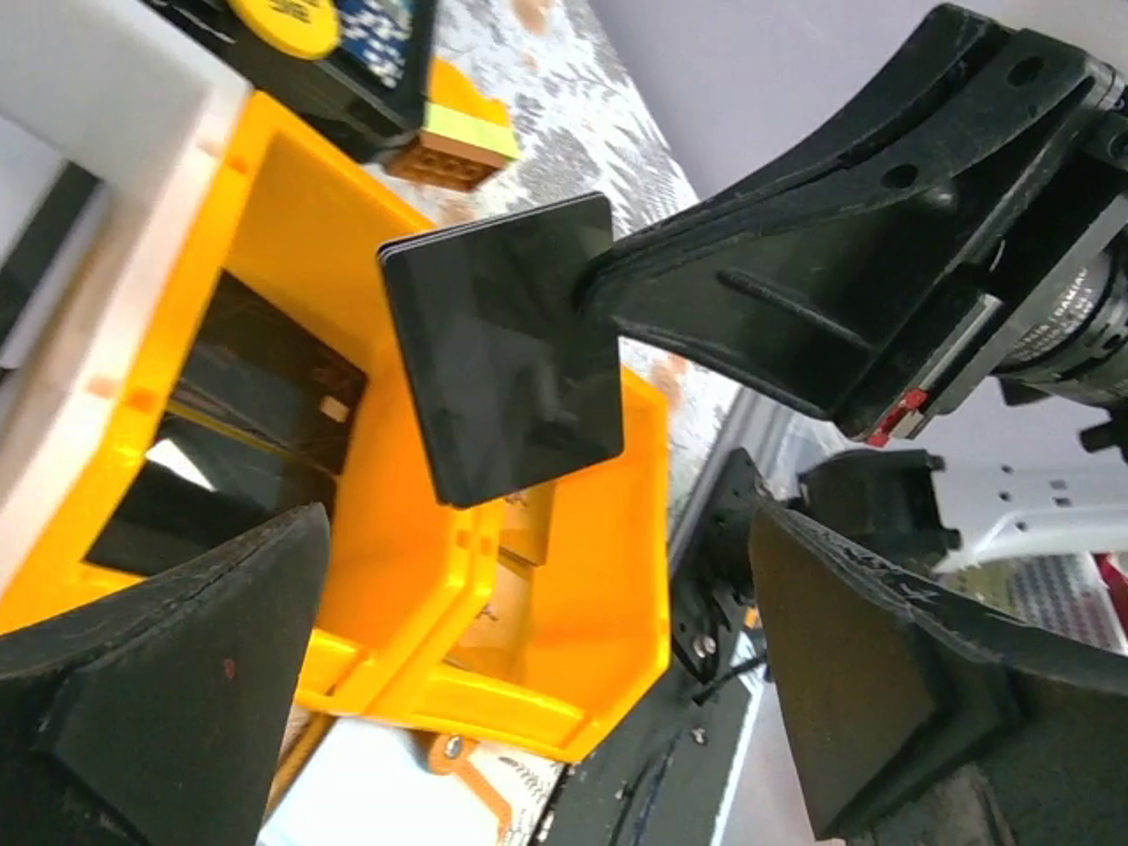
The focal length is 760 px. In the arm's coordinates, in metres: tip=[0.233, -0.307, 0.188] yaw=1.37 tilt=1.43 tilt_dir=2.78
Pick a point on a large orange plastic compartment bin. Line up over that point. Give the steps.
Large orange plastic compartment bin: pixel (296, 221)
Going straight down, the gripper lands at: (176, 646)
Gap right in the picture ≈ -0.008 m (measured in the arm's xy plane; from this camera angle, the point appears right of the landing spot)
Gap up in the picture ≈ 0.154 m
Picture right, in the arm's axes = (cos(yaw), sin(yaw)) = (cos(1.37), sin(1.37)) = (0.199, 0.980)
Picture up, in the arm's axes = (-sin(yaw), cos(yaw)) = (-0.980, 0.199)
Move = gap right × picture right + gap up × picture up = -0.008 × (0.199, 0.980) + 0.154 × (-0.980, 0.199) = (-0.153, 0.023) m
Target = tip + move = (0.233, -0.307) + (-0.153, 0.023) = (0.080, -0.284) m
Length of the move = √((-0.153)² + 0.023²) = 0.155 m
Lined up before the move (within 0.02 m)? 0.155 ≥ 0.02, so no
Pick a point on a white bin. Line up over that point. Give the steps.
White bin: pixel (78, 66)
Going straight down, the gripper lands at: (176, 646)
Gap right in the picture ≈ -0.090 m
Gap up in the picture ≈ 0.164 m
Picture right, in the arm's axes = (cos(yaw), sin(yaw)) = (cos(1.37), sin(1.37)) = (0.199, 0.980)
Picture up, in the arm's axes = (-sin(yaw), cos(yaw)) = (-0.980, 0.199)
Move = gap right × picture right + gap up × picture up = -0.090 × (0.199, 0.980) + 0.164 × (-0.980, 0.199) = (-0.179, -0.056) m
Target = tip + move = (0.233, -0.307) + (-0.179, -0.056) = (0.054, -0.363) m
Length of the move = √((-0.179)² + (-0.056)²) = 0.188 m
Lined up before the move (within 0.02 m)? 0.188 ≥ 0.02, so no
